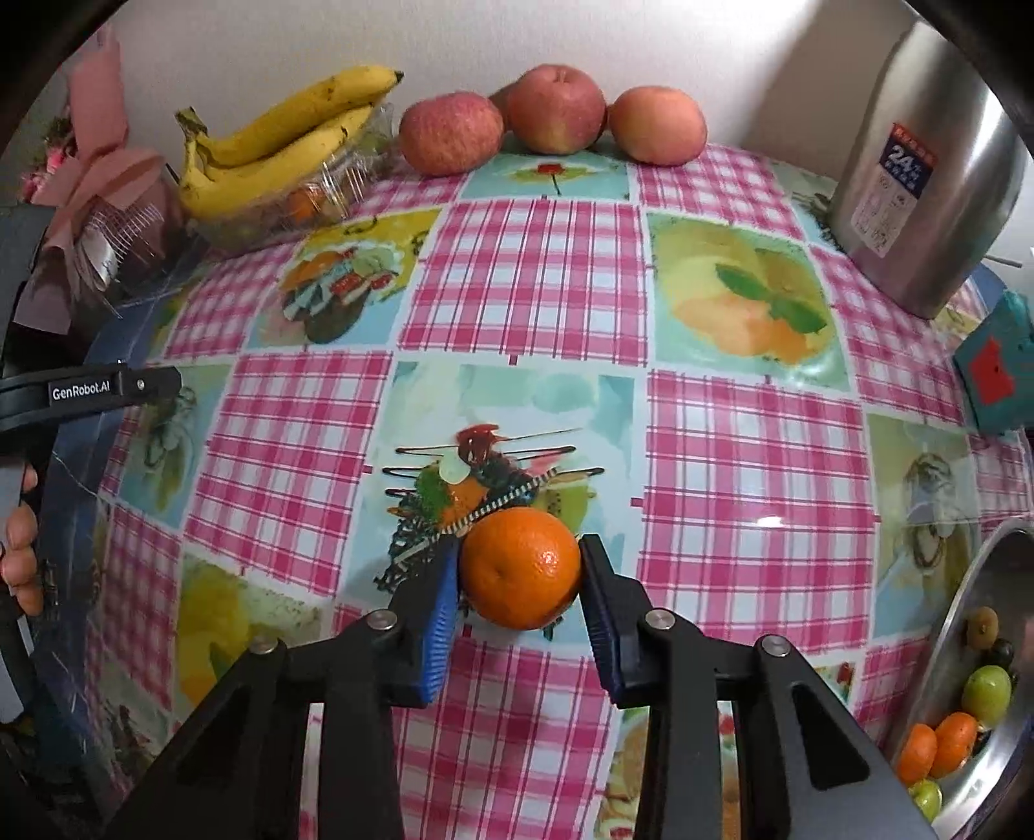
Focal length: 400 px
Prompt: Can I get the width of the orange at (518, 561)?
Response: 33 millimetres

Prompt: How far into the scene is the orange at (518, 561), counting from the camera?
Response: 100 millimetres

